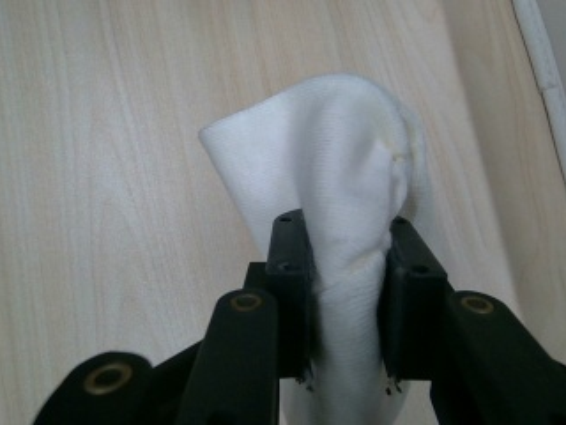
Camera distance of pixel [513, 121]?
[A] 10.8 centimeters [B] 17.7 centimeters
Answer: [B] 17.7 centimeters
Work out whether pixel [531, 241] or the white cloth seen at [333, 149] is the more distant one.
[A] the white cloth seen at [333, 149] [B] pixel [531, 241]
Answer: [B] pixel [531, 241]
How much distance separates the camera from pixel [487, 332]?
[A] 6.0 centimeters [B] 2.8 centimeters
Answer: [A] 6.0 centimeters
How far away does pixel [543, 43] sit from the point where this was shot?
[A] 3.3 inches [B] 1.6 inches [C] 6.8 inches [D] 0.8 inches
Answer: [C] 6.8 inches
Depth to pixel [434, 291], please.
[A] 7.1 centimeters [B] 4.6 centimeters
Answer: [A] 7.1 centimeters
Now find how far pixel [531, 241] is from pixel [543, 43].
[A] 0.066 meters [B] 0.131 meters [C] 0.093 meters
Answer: [C] 0.093 meters
